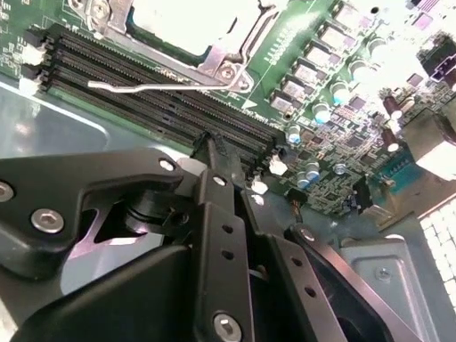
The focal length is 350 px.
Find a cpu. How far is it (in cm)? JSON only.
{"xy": [183, 4], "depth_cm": 16.1}
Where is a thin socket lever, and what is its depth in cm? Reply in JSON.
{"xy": [146, 87], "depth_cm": 19.9}
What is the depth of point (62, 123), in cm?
21.1
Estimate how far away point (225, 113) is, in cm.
20.4
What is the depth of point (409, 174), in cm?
20.7
